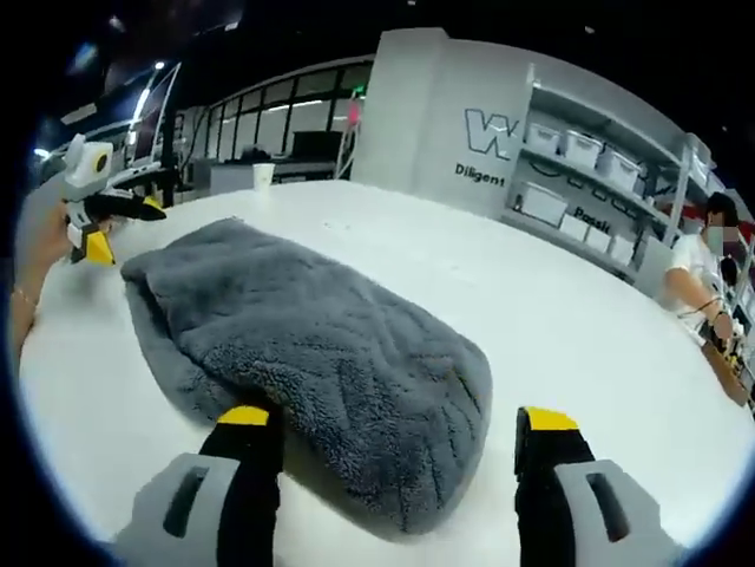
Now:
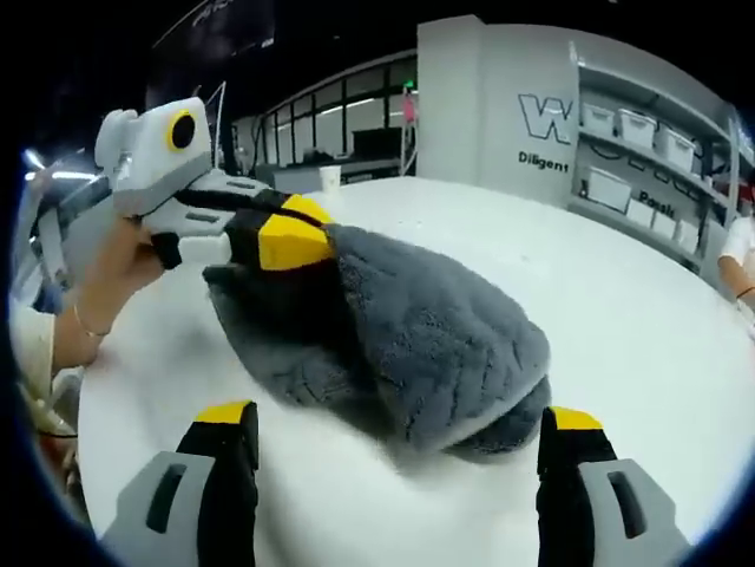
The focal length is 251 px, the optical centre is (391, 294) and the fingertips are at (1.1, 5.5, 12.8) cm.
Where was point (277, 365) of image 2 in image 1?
[182, 380]
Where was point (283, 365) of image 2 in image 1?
[188, 381]
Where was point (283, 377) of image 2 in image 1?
[189, 393]
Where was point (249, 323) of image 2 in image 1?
[158, 331]
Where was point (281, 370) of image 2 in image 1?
[186, 386]
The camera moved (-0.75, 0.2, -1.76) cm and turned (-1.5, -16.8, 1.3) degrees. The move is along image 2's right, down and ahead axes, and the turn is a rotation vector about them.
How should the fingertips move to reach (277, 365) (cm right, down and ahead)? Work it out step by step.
In image 1: (182, 380)
Lens distortion: too large to triangulate
Depth ≈ 15.7 cm
Right of the camera ≈ -7.9 cm
Down from the camera ≈ 5.0 cm
From the fingertips = (right, down, depth) − fingertips = (-7.9, 5.0, 15.7) − (1.1, 5.5, 12.8) = (-9.0, -0.5, 2.9) cm
Would the fingertips close on that exact spot? no
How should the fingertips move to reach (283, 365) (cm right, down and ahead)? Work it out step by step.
In image 1: (188, 381)
Lens distortion: too large to triangulate
Depth ≈ 15.7 cm
Right of the camera ≈ -7.4 cm
Down from the camera ≈ 4.9 cm
From the fingertips = (right, down, depth) − fingertips = (-7.4, 4.9, 15.7) − (1.1, 5.5, 12.8) = (-8.5, -0.6, 2.9) cm
Would the fingertips close on that exact spot? no
